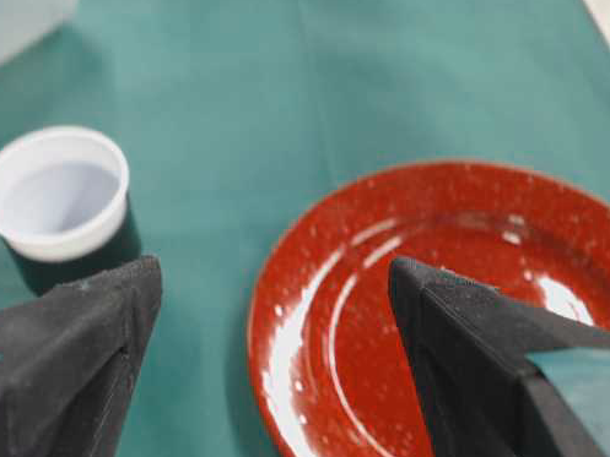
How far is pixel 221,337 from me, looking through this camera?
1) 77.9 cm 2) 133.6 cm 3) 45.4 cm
3

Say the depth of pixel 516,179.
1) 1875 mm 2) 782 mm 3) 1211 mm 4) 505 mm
4

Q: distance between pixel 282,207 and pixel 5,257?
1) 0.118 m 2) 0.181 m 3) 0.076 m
2

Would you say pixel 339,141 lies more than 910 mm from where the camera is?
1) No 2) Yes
1

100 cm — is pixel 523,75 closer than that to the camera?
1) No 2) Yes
2

